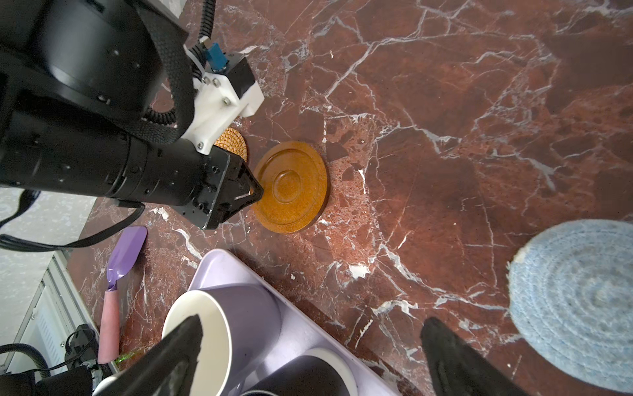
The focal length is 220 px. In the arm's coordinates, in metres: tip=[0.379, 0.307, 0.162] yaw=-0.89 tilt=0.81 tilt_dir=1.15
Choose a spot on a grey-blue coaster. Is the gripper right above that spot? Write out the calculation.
Grey-blue coaster: pixel (570, 277)
Going straight down, the gripper lands at: (368, 285)
Error right in the picture ≈ 0.148 m
Error up in the picture ≈ 0.011 m
Picture right, in the arm's axes = (cos(yaw), sin(yaw)) = (cos(-0.89), sin(-0.89)) = (0.629, -0.777)
Picture up, in the arm's axes = (-sin(yaw), cos(yaw)) = (0.777, 0.629)
Move = error right · picture right + error up · picture up = 0.148 · (0.629, -0.777) + 0.011 · (0.777, 0.629) = (0.102, -0.108) m
Target = tip + move = (0.379, 0.307) + (0.102, -0.108) = (0.481, 0.199) m
Length of the move = √(0.102² + (-0.108)²) = 0.149 m
Lined up (within 0.02 m)? 0.149 ≥ 0.02, so no
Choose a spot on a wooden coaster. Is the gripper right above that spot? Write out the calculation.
Wooden coaster: pixel (291, 172)
Going straight down, the gripper lands at: (368, 285)
Error right in the picture ≈ -0.085 m
Error up in the picture ≈ 0.123 m
Picture right, in the arm's axes = (cos(yaw), sin(yaw)) = (cos(-0.89), sin(-0.89)) = (0.629, -0.777)
Picture up, in the arm's axes = (-sin(yaw), cos(yaw)) = (0.777, 0.629)
Move = error right · picture right + error up · picture up = -0.085 · (0.629, -0.777) + 0.123 · (0.777, 0.629) = (0.042, 0.143) m
Target = tip + move = (0.379, 0.307) + (0.042, 0.143) = (0.421, 0.450) m
Length of the move = √(0.042² + 0.143²) = 0.149 m
Lined up (within 0.02 m)? 0.149 ≥ 0.02, so no
